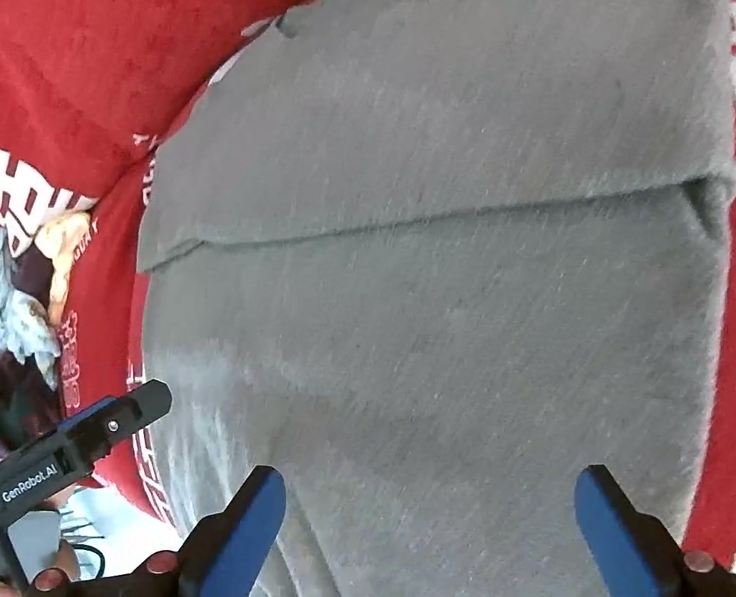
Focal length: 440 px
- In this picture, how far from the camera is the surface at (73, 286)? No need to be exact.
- That's 69 cm.
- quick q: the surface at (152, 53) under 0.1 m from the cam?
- no
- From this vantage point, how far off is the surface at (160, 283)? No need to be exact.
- Maybe 36 cm.
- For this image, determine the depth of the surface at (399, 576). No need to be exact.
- Somewhere near 17 cm.
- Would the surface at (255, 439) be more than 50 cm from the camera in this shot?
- no
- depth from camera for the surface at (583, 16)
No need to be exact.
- Maybe 14 cm.
